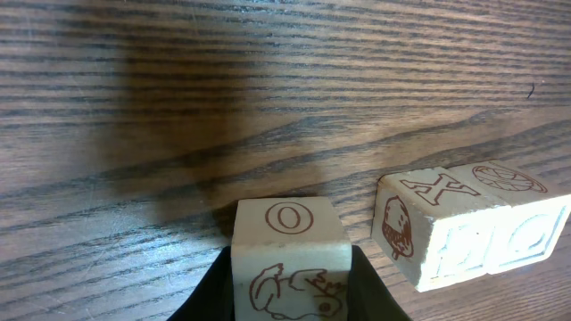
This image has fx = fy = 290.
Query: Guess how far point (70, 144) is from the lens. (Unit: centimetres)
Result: 7.7
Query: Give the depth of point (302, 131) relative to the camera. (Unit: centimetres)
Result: 9.4
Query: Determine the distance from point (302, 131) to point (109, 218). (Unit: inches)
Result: 2.6
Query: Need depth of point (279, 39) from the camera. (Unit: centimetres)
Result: 8.1
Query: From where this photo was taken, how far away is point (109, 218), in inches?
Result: 3.5
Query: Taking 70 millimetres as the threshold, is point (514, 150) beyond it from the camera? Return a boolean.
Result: True
